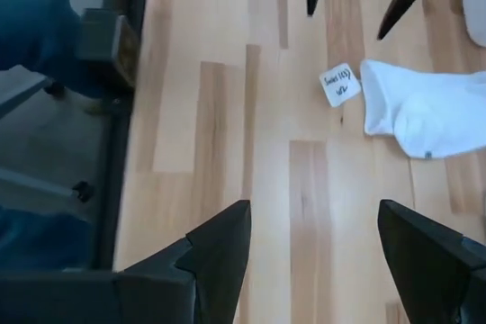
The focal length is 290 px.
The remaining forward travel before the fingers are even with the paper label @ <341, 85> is 9 inches.
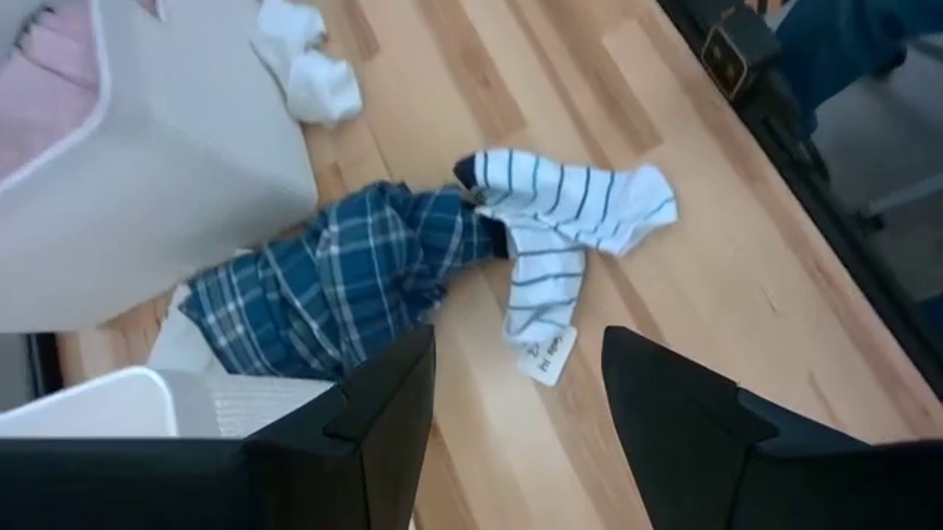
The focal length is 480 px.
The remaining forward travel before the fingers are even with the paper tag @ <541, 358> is 9 inches.
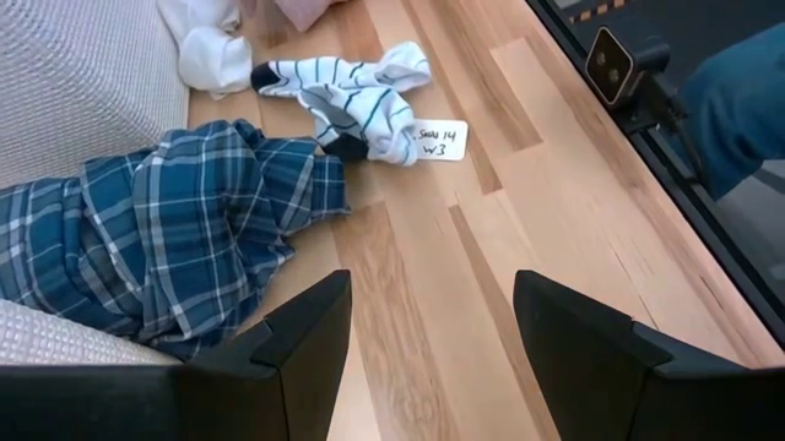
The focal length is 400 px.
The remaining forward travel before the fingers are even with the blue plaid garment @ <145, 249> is 4 inches.
